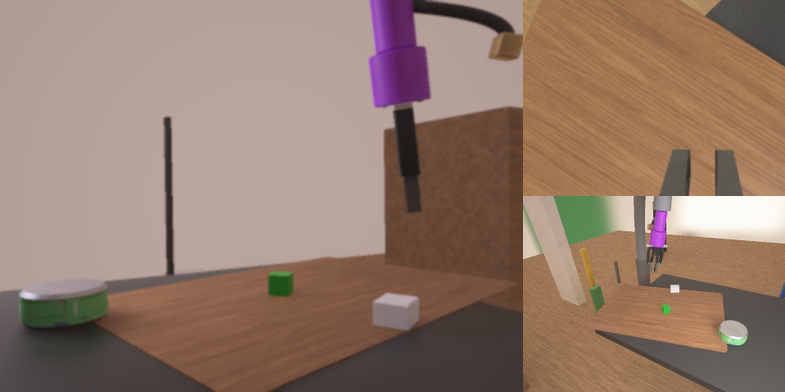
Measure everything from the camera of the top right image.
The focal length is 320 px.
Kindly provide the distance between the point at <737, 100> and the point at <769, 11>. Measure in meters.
Approximately 0.079 meters.
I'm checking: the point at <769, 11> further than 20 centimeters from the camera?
Yes.
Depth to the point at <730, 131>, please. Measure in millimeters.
I'd estimate 280 millimeters.
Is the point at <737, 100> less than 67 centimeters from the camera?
Yes.
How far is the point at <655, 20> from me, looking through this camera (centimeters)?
The point at <655, 20> sits about 27.3 centimeters away.
